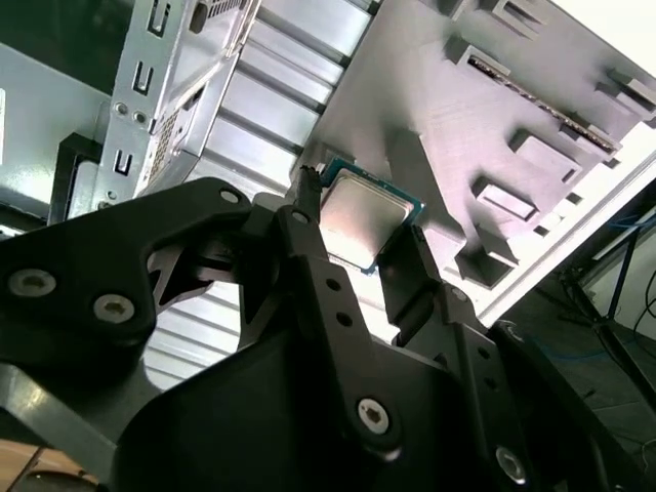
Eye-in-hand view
- distance from camera to the surface at (236, 141): 338 millimetres
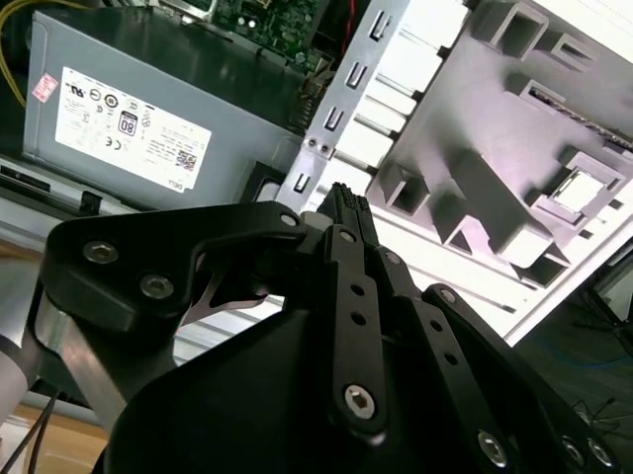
- distance from camera to the surface at (530, 386): 90 millimetres
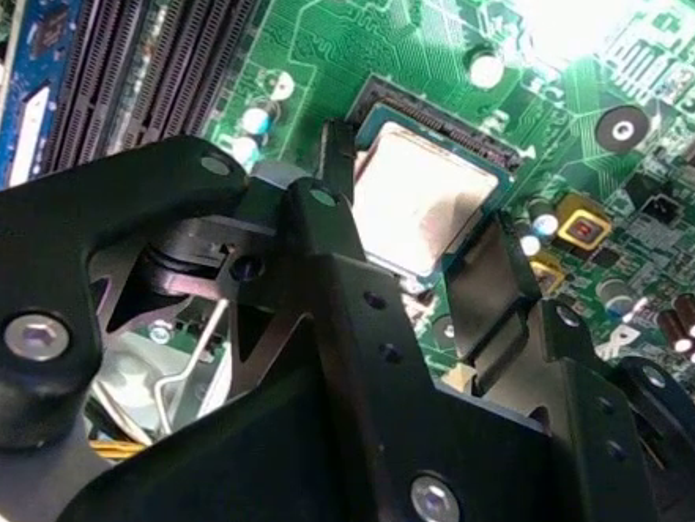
- distance from camera to the surface at (501, 347): 129 millimetres
